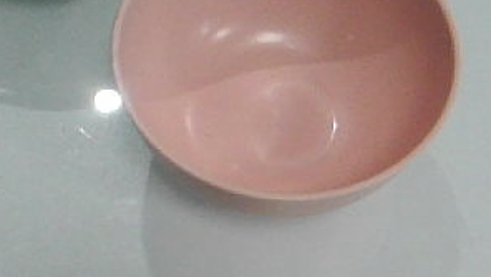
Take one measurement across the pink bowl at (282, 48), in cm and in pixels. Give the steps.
True size ~ 13.4 cm
Edge pixels: (115, 58), (456, 58)
Apparent size = 456 - 115 = 341 px
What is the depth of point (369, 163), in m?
0.346
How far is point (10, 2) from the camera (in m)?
0.398
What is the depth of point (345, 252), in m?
0.345
